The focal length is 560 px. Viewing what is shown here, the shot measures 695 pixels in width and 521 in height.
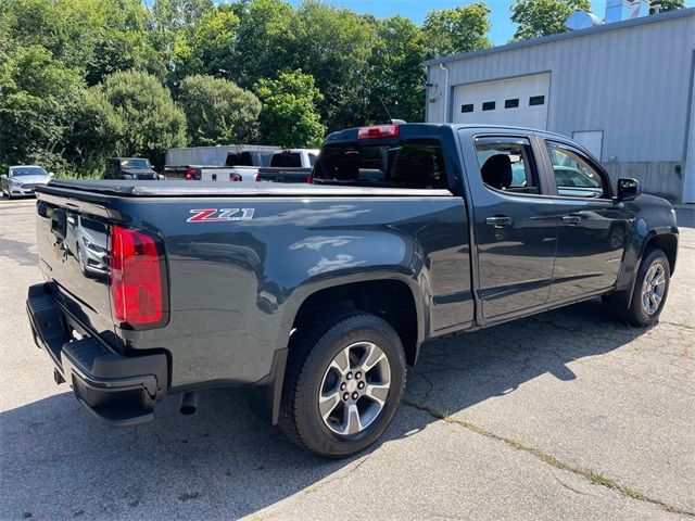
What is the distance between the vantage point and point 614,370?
452cm

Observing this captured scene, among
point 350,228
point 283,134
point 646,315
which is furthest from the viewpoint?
point 283,134

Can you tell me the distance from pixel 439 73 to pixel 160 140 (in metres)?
20.0

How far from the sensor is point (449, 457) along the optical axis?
3.19m

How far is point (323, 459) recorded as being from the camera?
10.3ft

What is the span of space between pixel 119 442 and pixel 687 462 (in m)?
3.29

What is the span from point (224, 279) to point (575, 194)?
348cm

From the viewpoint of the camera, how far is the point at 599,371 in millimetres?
4492

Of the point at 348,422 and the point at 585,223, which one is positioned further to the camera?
the point at 585,223

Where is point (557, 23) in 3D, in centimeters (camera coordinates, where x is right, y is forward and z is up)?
(1671, 4441, 1887)

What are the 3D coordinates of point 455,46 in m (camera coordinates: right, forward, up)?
(8.77, 45.31, 17.41)

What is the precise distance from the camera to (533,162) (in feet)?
14.3

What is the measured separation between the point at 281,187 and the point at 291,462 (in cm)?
154

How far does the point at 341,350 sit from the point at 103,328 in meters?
1.20

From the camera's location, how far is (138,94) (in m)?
35.9

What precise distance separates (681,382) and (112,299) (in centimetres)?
410

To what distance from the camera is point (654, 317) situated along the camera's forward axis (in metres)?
5.70

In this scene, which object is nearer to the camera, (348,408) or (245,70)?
(348,408)

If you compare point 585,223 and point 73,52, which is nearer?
point 585,223

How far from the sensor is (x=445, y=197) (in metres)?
3.53

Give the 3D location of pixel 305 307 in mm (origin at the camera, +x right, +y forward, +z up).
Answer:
(-238, 3174, -269)

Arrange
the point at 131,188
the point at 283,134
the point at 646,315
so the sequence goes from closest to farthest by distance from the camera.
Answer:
the point at 131,188 → the point at 646,315 → the point at 283,134

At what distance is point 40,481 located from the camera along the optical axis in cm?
290
